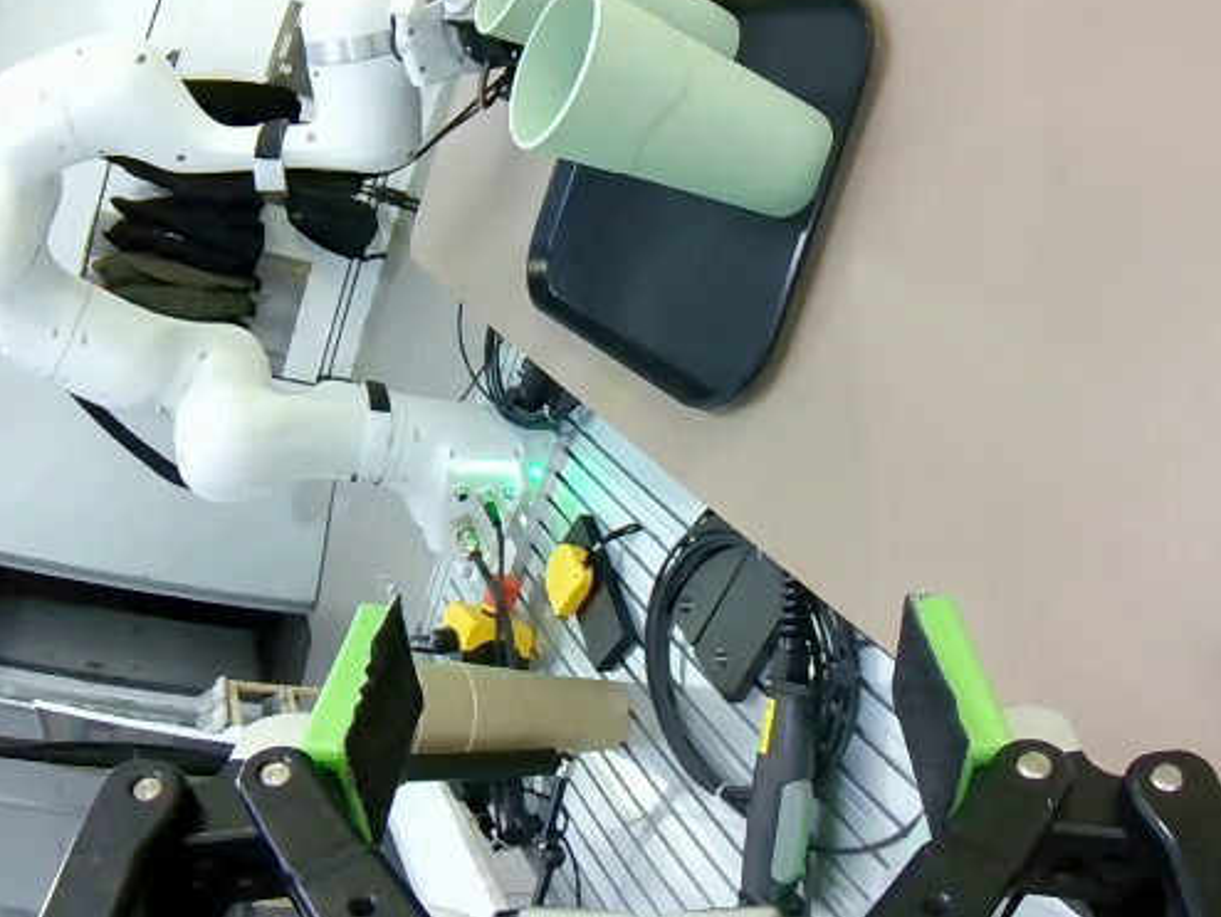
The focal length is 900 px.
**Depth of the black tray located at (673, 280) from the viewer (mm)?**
579 mm or so.

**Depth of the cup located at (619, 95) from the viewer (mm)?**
391 mm or so.

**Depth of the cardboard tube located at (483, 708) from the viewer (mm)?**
690 mm or so.

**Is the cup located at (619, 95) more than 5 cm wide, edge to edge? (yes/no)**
Yes.

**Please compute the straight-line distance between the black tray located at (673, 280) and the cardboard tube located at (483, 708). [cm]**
Just about 38 cm.

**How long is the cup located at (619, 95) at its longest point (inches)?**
Maybe 7 in.

